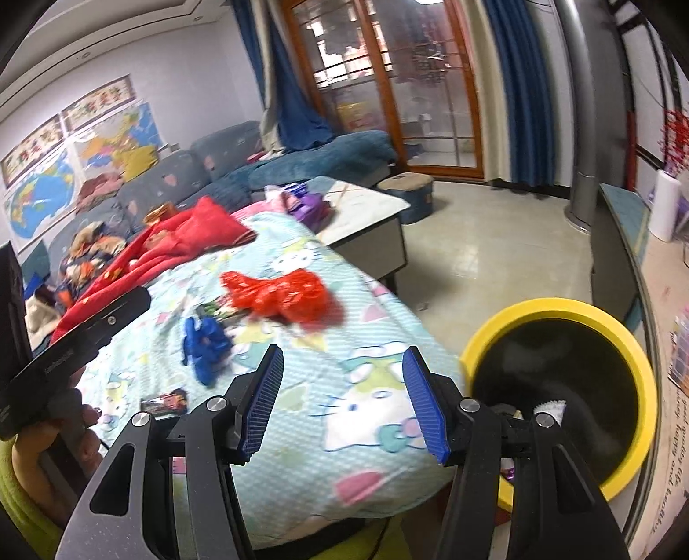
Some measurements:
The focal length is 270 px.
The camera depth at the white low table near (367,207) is 0.855 metres.
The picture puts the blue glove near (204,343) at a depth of 0.261 metres.
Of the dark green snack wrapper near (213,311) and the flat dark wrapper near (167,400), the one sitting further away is the dark green snack wrapper.
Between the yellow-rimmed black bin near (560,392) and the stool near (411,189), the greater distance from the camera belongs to the stool.
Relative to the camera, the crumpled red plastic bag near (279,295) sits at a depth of 0.273 metres.
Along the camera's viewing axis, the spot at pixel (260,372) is 0.093 metres out.
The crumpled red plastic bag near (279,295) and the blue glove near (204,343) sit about 0.101 metres from each other.
